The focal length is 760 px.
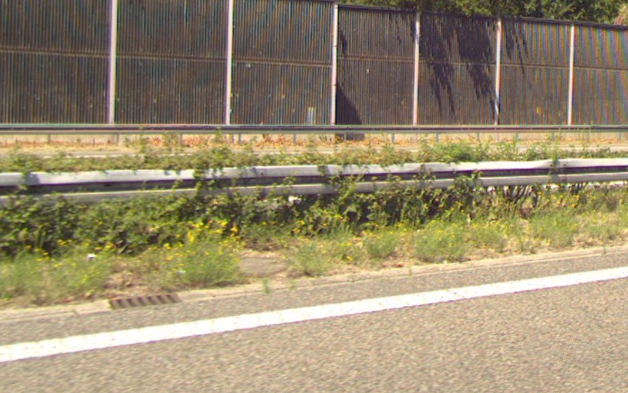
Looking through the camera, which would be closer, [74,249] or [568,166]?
[74,249]

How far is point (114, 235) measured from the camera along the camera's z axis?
737 centimetres

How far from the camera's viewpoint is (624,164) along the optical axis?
9995 mm

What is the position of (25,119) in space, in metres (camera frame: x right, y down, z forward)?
(-9.26, -2.49, 26.21)

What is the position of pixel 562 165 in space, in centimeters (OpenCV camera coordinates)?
(321, -36, 950)

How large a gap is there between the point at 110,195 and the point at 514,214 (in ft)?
14.7

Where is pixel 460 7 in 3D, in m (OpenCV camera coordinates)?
(6.22, -7.69, 31.29)

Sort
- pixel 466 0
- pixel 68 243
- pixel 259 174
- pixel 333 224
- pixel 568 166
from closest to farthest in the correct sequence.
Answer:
pixel 68 243, pixel 259 174, pixel 333 224, pixel 568 166, pixel 466 0

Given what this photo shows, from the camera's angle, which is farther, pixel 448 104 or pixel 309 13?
pixel 448 104

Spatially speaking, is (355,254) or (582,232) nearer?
(355,254)

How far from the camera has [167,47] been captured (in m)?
27.4

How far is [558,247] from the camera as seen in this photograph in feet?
25.5

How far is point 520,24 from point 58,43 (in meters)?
19.2

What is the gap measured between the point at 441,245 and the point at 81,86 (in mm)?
21633

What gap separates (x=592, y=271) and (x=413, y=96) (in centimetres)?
2594

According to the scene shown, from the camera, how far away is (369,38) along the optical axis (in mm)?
31134

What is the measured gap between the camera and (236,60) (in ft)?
92.9

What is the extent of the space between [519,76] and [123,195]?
1132 inches

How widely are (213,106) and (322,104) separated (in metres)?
4.01

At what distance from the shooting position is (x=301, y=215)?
8233mm

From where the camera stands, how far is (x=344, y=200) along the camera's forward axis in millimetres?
8353

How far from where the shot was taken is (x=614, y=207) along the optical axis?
8.91 m

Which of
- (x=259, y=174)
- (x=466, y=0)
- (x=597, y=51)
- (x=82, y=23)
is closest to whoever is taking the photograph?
(x=259, y=174)
